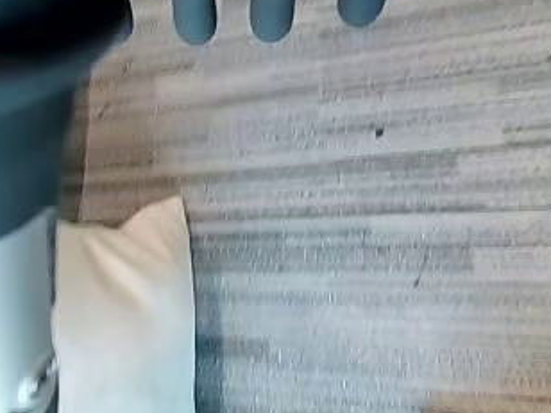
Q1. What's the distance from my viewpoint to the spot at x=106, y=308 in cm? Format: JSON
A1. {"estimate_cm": 52.2}

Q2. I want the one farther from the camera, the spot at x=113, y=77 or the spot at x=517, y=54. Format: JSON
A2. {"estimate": "spot at x=113, y=77"}

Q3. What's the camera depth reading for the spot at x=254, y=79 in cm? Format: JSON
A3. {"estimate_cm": 67.5}

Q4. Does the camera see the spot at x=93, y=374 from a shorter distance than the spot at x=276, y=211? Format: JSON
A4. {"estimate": true}

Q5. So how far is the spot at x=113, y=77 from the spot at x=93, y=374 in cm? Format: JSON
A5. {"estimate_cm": 40.1}

